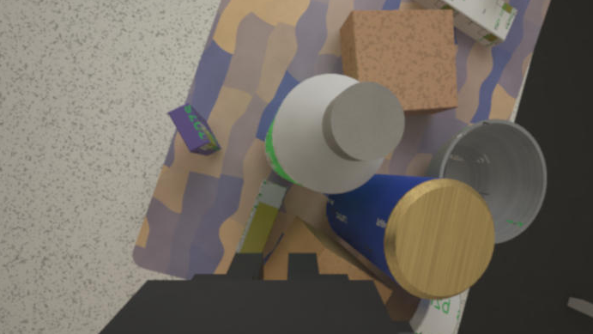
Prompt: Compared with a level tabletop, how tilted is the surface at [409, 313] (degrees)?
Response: 89 deg

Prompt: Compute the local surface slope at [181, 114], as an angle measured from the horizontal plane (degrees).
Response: 0 deg

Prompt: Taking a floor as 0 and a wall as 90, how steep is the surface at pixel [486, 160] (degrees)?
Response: 60 deg

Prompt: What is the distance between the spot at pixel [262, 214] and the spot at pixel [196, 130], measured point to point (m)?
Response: 0.090 metres

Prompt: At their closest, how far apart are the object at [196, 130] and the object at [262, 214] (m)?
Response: 0.044 metres

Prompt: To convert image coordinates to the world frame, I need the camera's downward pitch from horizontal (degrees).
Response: 81 deg

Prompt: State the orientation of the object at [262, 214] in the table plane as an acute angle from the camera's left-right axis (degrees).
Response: 68 deg

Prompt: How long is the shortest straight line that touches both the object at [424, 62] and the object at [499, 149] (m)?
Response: 0.021 metres

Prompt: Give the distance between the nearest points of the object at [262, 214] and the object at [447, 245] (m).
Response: 0.040 metres

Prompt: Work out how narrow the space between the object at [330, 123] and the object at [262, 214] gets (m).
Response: 0.006 metres

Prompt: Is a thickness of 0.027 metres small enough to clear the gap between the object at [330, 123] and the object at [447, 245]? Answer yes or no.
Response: no

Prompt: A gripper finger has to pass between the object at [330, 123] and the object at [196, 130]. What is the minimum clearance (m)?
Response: 0.037 metres

